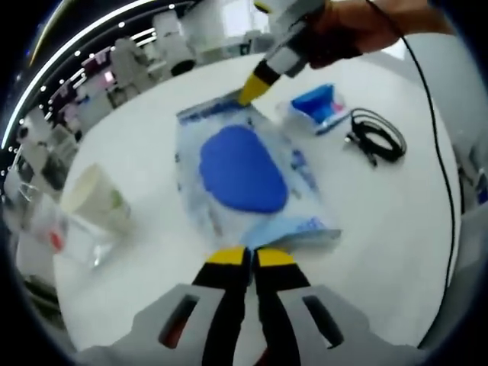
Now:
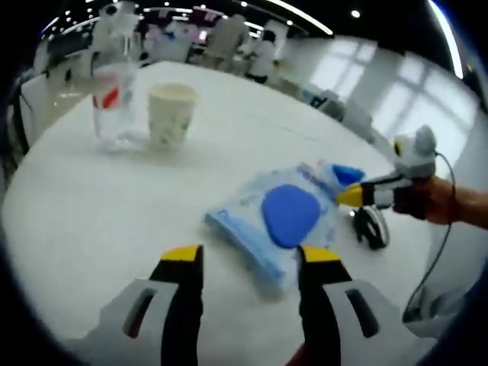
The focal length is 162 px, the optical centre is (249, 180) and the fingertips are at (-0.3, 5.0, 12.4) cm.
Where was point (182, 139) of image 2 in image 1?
[127, 213]
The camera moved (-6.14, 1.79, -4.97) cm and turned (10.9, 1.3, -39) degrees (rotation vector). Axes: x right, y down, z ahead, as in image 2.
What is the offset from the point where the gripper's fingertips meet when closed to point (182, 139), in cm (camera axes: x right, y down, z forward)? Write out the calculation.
Same point in image 1: (127, 213)
Lens distortion: too large to triangulate
Depth by eye ≈ 20.3 cm
Right of the camera ≈ -9.1 cm
Down from the camera ≈ -5.5 cm
Offset = (right, down, depth) - fingertips = (-9.1, -5.5, 20.3) - (-0.3, 5.0, 12.4) = (-8.8, -10.5, 7.9) cm
Would the fingertips close on that exact spot? no
